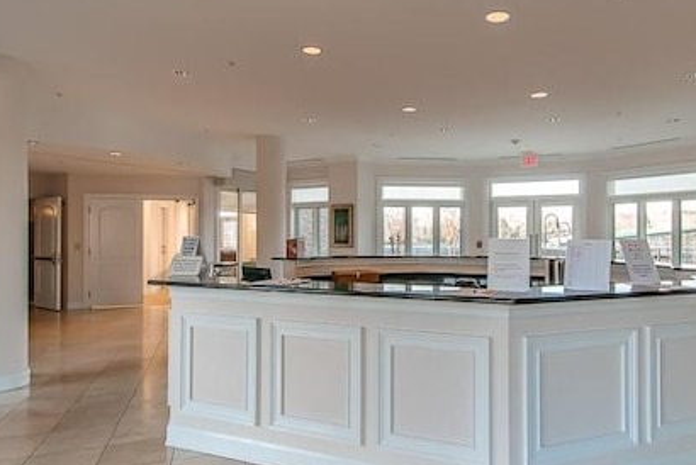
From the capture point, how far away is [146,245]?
11.8 m

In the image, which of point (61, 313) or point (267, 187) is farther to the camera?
point (61, 313)

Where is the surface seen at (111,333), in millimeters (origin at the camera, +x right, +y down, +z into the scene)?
(-3078, 1321, 7646)

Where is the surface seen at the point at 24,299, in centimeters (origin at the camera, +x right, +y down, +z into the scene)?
(-277, 58, 508)

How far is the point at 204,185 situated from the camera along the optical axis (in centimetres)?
1037

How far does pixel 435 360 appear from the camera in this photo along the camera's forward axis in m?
2.77

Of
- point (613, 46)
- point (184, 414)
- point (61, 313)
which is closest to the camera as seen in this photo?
point (184, 414)

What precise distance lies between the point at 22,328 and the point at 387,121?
4502mm

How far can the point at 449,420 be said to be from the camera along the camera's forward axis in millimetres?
2729

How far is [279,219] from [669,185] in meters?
6.30

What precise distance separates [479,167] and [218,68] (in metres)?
7.02

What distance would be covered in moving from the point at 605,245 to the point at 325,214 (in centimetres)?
870

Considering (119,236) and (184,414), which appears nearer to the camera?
(184,414)

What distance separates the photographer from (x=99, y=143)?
6809 mm

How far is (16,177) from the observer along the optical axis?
16.3 feet

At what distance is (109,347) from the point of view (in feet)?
22.1

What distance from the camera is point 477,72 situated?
4.95m

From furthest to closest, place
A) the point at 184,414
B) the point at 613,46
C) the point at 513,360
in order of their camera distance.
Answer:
the point at 613,46, the point at 184,414, the point at 513,360

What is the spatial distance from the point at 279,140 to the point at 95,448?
17.6 ft

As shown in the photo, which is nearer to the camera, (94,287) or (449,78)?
(449,78)

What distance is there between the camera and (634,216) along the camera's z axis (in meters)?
9.46

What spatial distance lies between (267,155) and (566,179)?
223 inches

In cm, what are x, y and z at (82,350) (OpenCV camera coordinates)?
(-296, 132, 657)
